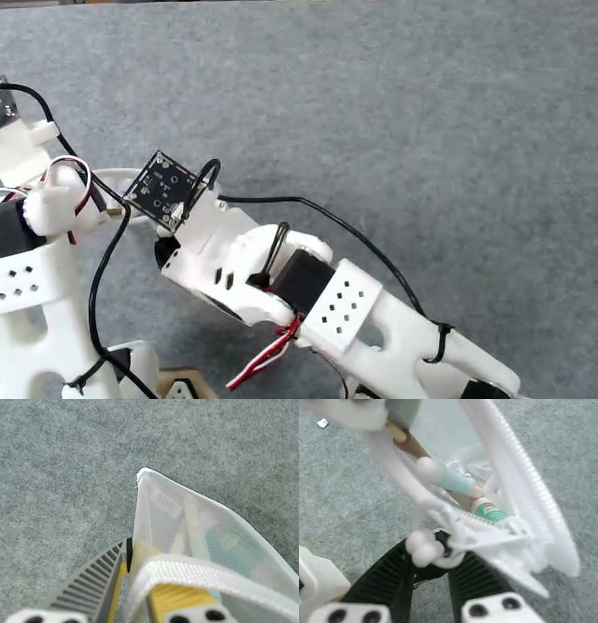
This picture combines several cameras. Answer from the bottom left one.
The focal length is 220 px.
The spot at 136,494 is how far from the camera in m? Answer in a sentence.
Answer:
Relative to the camera, the spot at 136,494 sits at a depth of 0.269 metres.
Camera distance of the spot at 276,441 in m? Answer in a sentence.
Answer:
The spot at 276,441 is at a depth of 0.298 metres.
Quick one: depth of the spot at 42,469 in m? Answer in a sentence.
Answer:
The spot at 42,469 lies at roughly 0.254 metres from the camera.
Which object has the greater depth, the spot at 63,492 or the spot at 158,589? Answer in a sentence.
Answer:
For the spot at 63,492 versus the spot at 158,589, the deeper object is the spot at 63,492.
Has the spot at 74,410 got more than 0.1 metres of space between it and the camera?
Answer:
Yes.
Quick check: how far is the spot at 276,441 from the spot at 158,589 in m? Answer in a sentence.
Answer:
The estimated distance from the spot at 158,589 to the spot at 276,441 is 0.292 metres.
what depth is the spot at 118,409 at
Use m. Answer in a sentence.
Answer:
From the viewpoint of this photo, the spot at 118,409 is 0.266 metres away.
